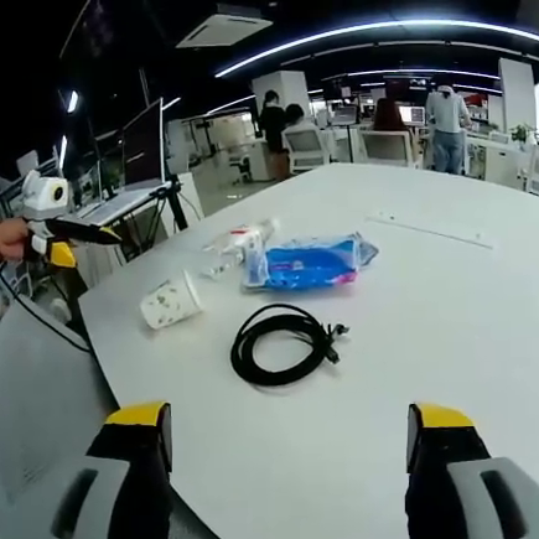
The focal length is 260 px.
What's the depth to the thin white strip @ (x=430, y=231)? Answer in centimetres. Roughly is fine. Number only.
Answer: 46
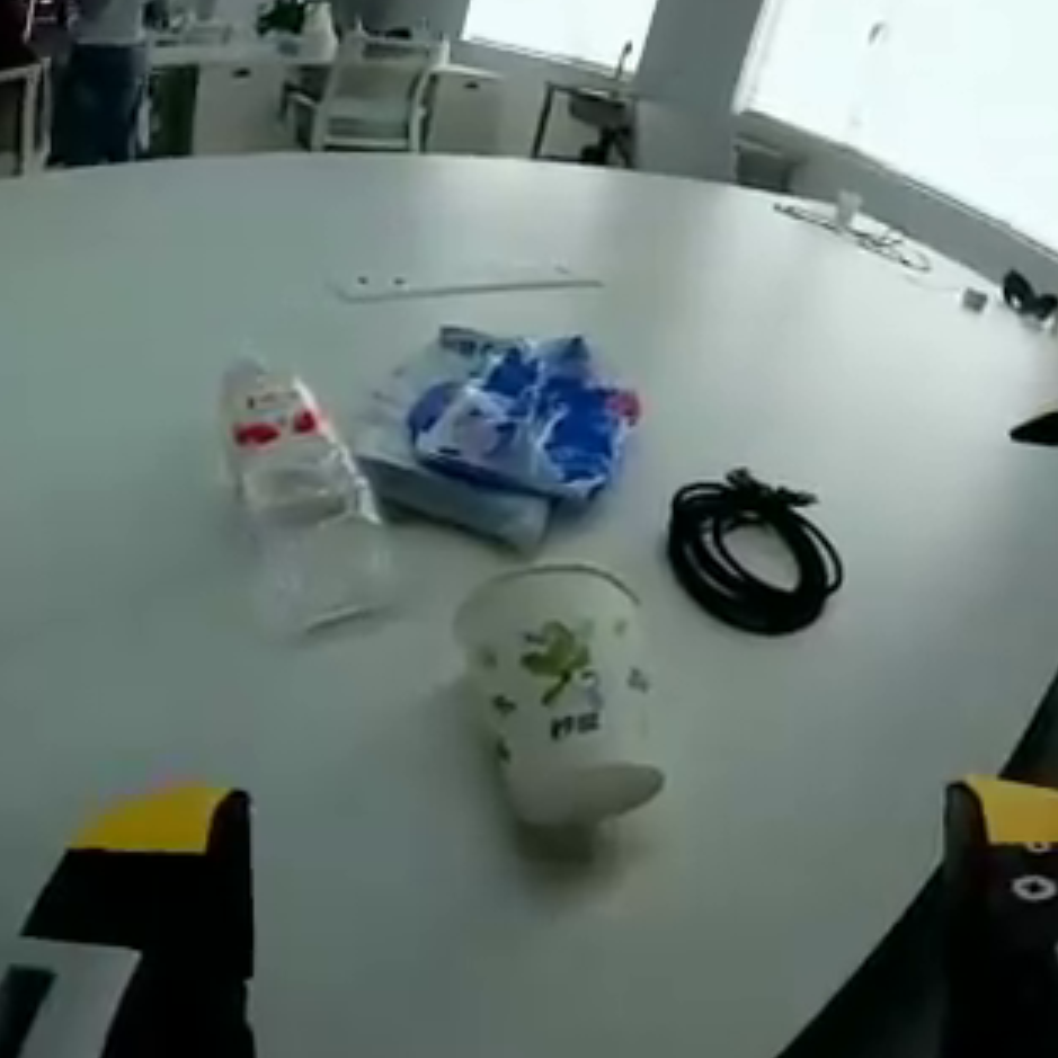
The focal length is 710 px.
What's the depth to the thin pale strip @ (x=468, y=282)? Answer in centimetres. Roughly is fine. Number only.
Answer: 65
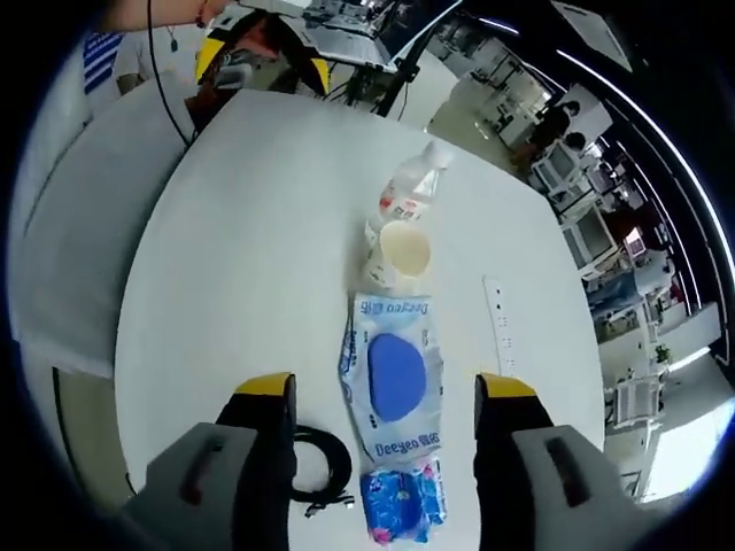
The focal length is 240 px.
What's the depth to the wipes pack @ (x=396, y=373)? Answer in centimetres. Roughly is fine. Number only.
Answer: 27
